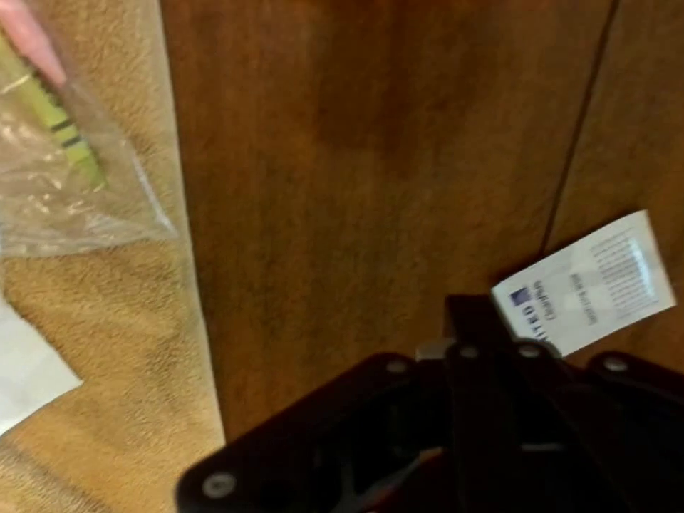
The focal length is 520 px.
Work out how far the plastic bag at x=24, y=177 is from the camera's viewpoint. Give it in meters.
=> Roughly 0.211 m.
From the viewpoint of this shot, is the white packet at x=583, y=285 under 0.2 m away?
=> No.
i need the depth for the point at x=217, y=134
Give it in meters.
=> Its depth is about 0.218 m.
Does the point at x=64, y=453 lie farther from the camera than the point at x=515, y=85?
=> Yes.
Distance, the white packet at x=583, y=285 to the plastic bag at x=24, y=177 in meters?
=> It comes to 0.251 m.
The point at x=521, y=208 and the point at x=100, y=484: which is further from the camera?
=> The point at x=100, y=484 is further.
